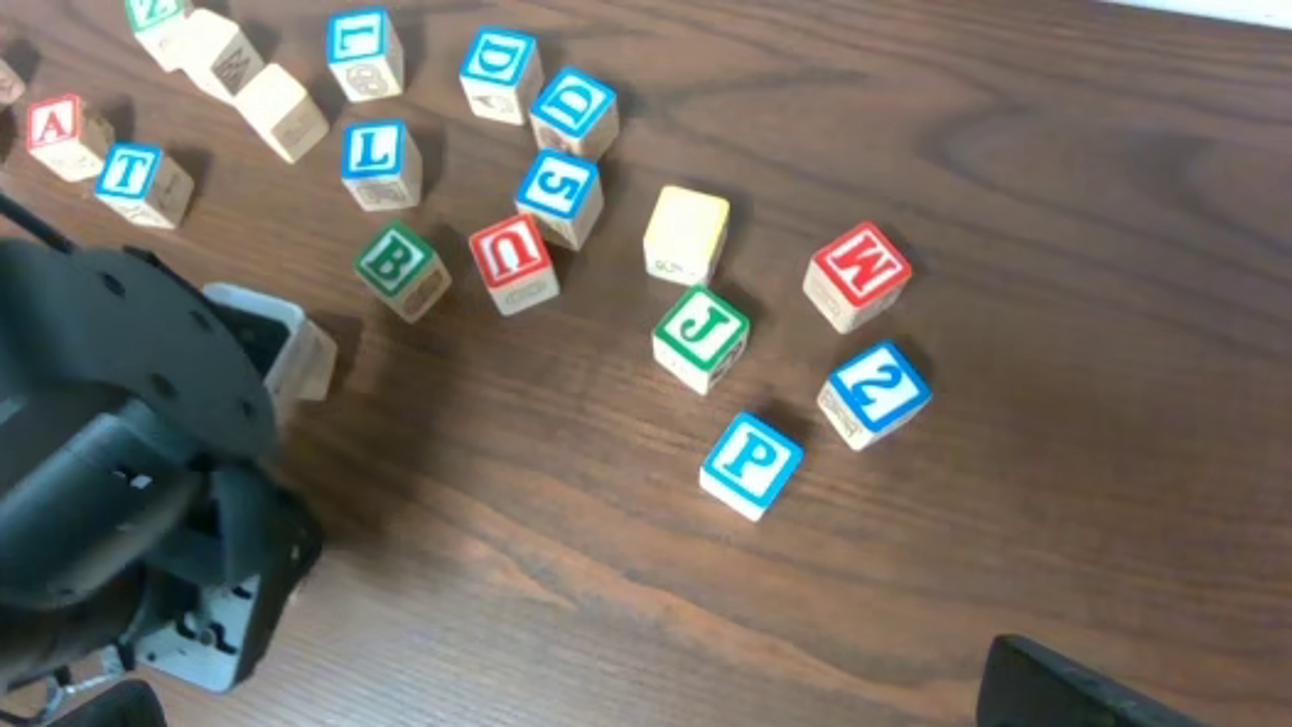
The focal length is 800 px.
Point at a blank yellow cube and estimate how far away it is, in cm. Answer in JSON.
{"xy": [686, 234], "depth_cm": 34.5}
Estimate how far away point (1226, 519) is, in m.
0.310
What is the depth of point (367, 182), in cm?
38.2
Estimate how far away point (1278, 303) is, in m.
0.327
